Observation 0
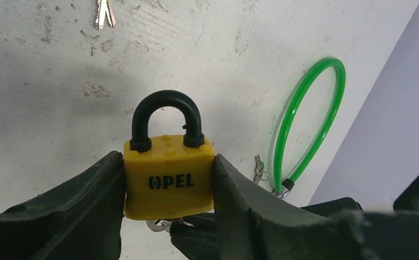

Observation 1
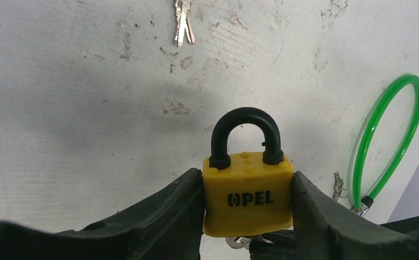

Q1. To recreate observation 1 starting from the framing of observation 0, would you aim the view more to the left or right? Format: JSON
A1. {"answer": "left"}

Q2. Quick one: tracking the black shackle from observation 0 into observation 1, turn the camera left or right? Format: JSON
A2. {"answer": "right"}

